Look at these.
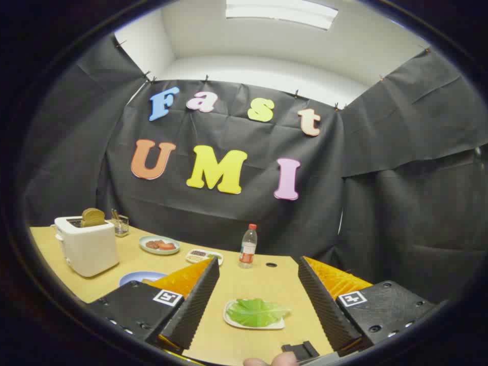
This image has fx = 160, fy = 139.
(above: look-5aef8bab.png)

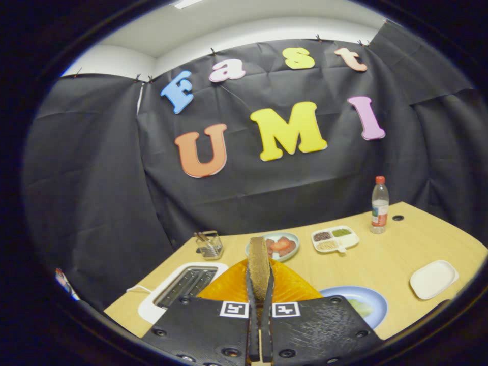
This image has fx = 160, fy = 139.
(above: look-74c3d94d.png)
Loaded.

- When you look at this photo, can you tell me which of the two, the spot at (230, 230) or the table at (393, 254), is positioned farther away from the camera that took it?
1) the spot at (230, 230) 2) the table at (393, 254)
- 1) the spot at (230, 230)
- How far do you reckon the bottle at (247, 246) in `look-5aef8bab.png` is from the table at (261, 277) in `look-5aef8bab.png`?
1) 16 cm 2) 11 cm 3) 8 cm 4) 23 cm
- 1) 16 cm
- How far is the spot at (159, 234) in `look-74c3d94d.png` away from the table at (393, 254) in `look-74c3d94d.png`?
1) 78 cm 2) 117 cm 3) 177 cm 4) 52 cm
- 2) 117 cm
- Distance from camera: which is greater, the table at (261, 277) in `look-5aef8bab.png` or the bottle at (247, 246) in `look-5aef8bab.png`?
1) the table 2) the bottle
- 2) the bottle
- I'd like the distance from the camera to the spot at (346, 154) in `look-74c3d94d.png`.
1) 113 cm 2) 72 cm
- 2) 72 cm
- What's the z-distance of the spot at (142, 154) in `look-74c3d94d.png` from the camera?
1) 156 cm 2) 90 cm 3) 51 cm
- 2) 90 cm
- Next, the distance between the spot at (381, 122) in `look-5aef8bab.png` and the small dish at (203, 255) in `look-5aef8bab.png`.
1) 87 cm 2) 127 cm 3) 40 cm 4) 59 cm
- 2) 127 cm
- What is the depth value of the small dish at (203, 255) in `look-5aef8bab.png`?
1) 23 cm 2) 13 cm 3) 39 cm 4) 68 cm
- 4) 68 cm
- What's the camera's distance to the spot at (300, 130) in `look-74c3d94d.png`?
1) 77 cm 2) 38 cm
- 1) 77 cm
